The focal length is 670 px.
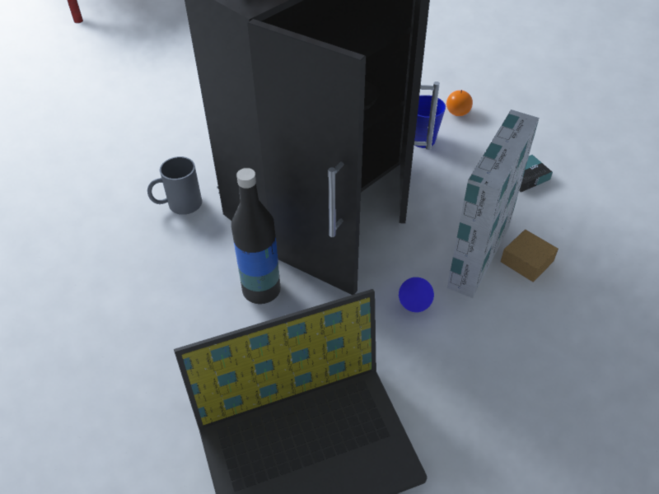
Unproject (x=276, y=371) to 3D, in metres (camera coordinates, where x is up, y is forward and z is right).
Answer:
(-0.202, 1.086, -0.086)

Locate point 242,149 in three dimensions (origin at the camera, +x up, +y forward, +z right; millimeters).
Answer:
(179, 1225, -159)

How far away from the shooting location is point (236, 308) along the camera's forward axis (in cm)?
128.7

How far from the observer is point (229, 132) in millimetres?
1228

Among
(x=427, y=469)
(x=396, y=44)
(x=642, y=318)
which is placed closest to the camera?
(x=427, y=469)

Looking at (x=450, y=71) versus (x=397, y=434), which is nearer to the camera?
(x=397, y=434)

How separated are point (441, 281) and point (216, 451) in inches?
21.37

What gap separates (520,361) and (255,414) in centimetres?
47.9

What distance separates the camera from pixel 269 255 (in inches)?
47.47

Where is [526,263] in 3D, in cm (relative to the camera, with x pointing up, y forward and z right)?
(-3.1, 130.5, 38.5)

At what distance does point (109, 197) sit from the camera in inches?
58.93

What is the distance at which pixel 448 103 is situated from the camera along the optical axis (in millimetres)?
1656

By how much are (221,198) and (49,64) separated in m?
0.81

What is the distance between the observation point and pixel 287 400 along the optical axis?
3.743 feet

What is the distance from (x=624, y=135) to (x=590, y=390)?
746 mm

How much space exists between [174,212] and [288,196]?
0.37 metres

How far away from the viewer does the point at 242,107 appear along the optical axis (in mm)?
1142

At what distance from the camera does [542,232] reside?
55.64 inches

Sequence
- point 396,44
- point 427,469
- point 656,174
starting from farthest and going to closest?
1. point 656,174
2. point 396,44
3. point 427,469

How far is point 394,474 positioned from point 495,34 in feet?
4.50

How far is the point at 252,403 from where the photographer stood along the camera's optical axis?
3.650ft

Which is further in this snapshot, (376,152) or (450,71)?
(450,71)

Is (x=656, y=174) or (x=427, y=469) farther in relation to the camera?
(x=656, y=174)
